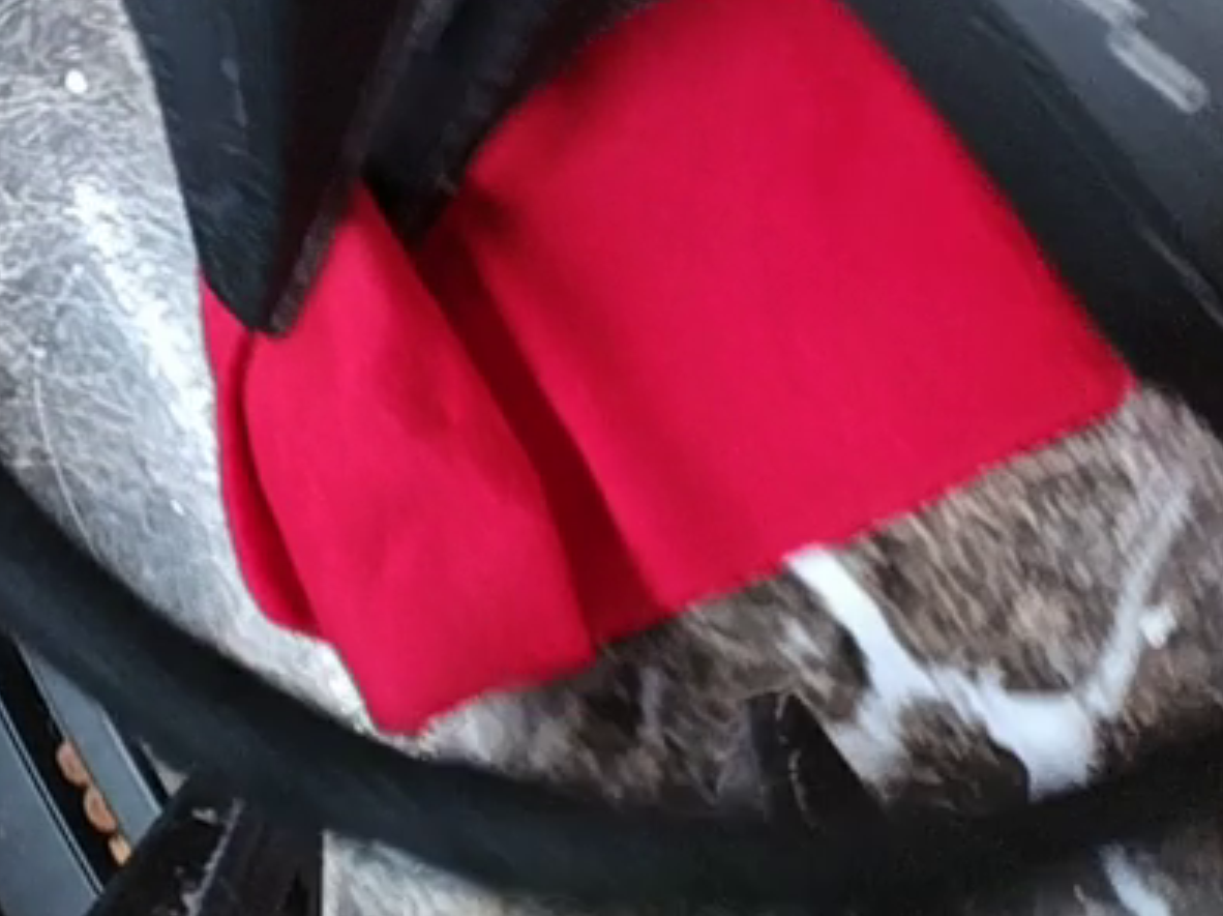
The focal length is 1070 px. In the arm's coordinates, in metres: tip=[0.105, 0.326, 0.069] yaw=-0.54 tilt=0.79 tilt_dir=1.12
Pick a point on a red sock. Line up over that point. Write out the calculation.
Red sock: pixel (721, 312)
Going straight down, the gripper lands at: (565, 679)
Gap right in the picture ≈ 0.022 m
Gap up in the picture ≈ 0.049 m
Picture right, in the arm's axes = (cos(yaw), sin(yaw)) = (cos(-0.54), sin(-0.54)) = (0.858, -0.514)
Picture up, in the arm's axes = (-sin(yaw), cos(yaw)) = (0.514, 0.858)
Move = gap right · picture right + gap up · picture up = 0.022 · (0.858, -0.514) + 0.049 · (0.514, 0.858) = (0.044, 0.031) m
Target = tip + move = (0.105, 0.326) + (0.044, 0.031) = (0.149, 0.357) m
Length of the move = √(0.044² + 0.031²) = 0.054 m
Lined up before the move (within 0.02 m)? 0.054 ≥ 0.02, so no
